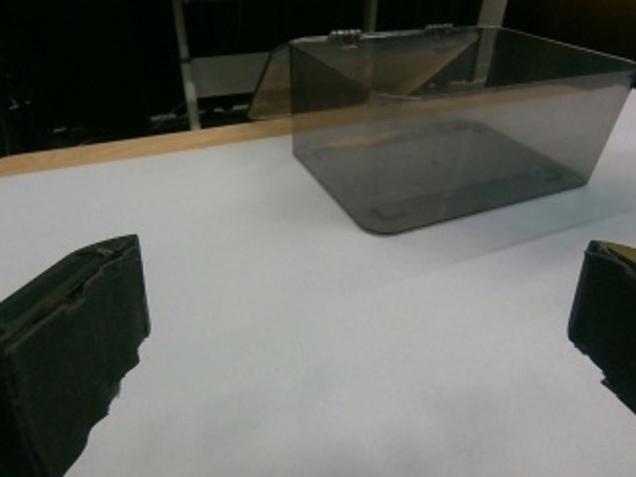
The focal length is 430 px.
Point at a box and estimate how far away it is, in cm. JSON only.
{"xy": [452, 120], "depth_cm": 26.8}
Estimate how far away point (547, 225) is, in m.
0.322
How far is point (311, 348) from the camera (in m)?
0.224
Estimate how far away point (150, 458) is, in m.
0.177
